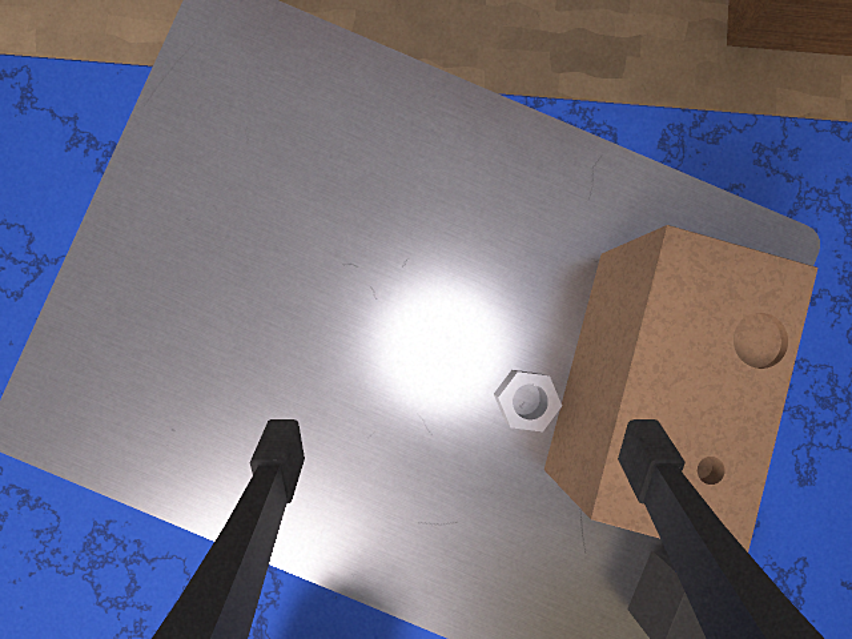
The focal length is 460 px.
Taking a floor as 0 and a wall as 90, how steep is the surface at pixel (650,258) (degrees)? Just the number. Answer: 90
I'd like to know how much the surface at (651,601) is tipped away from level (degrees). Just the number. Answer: 90
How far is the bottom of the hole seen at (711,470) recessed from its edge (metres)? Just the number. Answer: 0.009
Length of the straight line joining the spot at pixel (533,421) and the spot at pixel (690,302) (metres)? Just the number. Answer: 0.104
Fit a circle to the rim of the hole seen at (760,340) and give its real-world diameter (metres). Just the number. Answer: 0.025
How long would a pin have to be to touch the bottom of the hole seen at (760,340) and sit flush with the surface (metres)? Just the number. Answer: 0.004
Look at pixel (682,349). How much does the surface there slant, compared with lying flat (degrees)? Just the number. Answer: 0
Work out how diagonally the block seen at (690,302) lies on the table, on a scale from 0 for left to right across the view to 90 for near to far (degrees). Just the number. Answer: 74
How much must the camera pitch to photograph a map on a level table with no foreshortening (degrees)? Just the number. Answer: 2
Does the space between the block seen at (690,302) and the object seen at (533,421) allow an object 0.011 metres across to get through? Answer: no
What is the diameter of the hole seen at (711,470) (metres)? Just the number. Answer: 0.013
